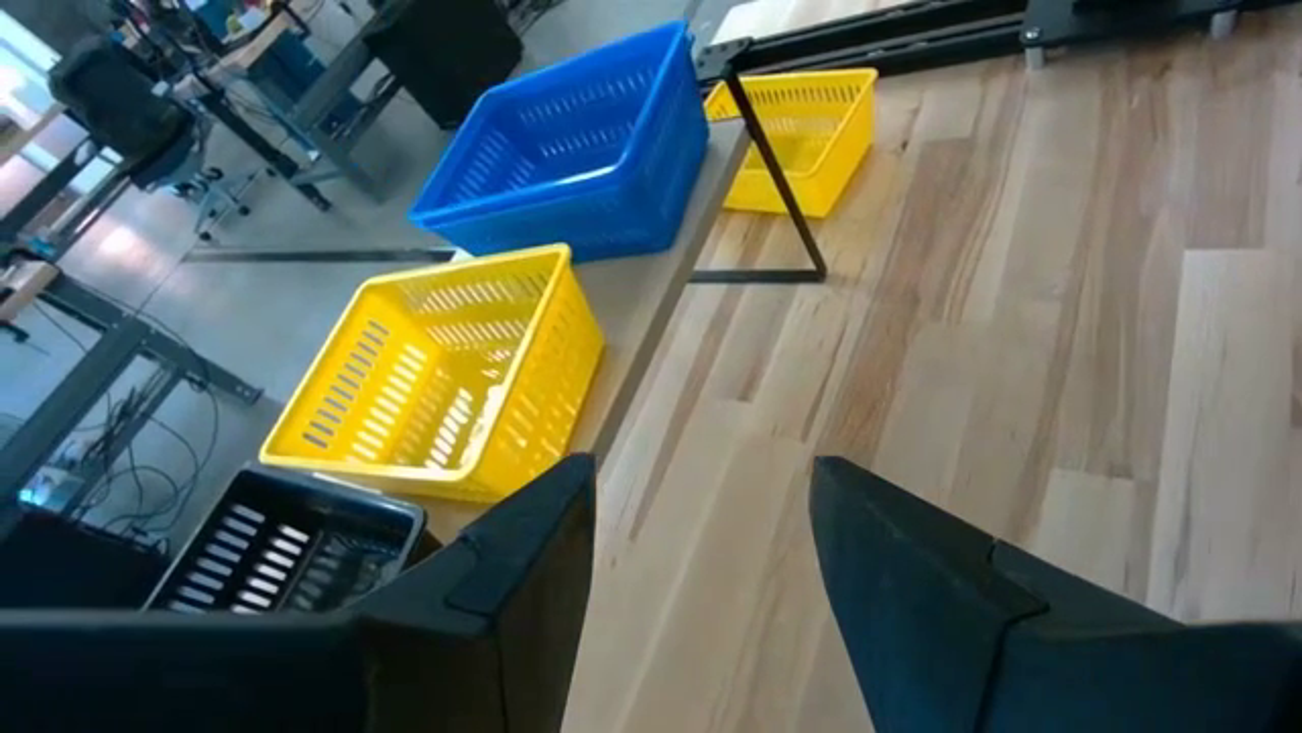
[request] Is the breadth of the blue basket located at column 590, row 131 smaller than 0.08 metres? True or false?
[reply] false
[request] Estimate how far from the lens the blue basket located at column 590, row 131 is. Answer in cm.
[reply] 41 centimetres
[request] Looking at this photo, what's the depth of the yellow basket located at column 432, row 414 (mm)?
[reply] 387 millimetres
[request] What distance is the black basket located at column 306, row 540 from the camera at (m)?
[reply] 0.35 metres
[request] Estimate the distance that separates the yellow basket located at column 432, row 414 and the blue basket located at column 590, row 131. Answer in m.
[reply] 0.20 metres
